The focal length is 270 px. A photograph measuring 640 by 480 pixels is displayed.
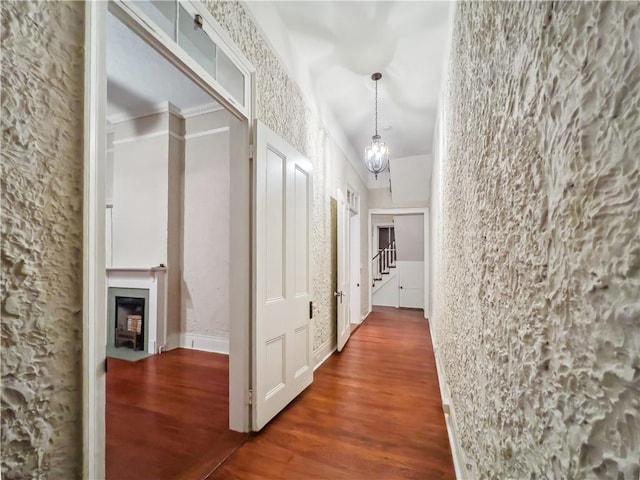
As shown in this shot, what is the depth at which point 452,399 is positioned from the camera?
68.9 inches

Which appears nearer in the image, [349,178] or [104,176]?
[104,176]

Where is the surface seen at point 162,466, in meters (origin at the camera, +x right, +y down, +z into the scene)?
(-0.93, 1.34, 1.59)

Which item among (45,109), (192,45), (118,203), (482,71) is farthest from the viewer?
(118,203)

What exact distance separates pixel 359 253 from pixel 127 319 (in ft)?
12.1

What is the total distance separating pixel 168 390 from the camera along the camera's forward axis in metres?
2.51

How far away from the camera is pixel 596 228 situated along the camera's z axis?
391 millimetres

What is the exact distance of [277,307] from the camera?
2.08 metres

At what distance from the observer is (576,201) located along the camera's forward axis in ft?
1.43

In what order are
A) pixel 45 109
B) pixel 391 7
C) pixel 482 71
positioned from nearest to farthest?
pixel 45 109, pixel 482 71, pixel 391 7

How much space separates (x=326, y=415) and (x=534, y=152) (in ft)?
7.27

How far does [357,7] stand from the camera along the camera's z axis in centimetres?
206

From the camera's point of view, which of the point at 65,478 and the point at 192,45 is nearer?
the point at 65,478

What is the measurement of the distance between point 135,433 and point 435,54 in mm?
3944

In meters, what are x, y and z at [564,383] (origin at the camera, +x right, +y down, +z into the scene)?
(0.42, 0.24, 0.46)

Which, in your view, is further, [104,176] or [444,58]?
[444,58]

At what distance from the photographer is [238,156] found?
6.26 ft

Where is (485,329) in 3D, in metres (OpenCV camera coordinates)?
(0.58, 0.31, 0.94)

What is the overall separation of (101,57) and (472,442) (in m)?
2.07

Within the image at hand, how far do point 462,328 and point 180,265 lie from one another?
3676 mm

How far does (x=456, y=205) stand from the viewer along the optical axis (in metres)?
1.63

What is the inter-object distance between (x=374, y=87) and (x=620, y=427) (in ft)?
11.0

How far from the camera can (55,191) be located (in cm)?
86
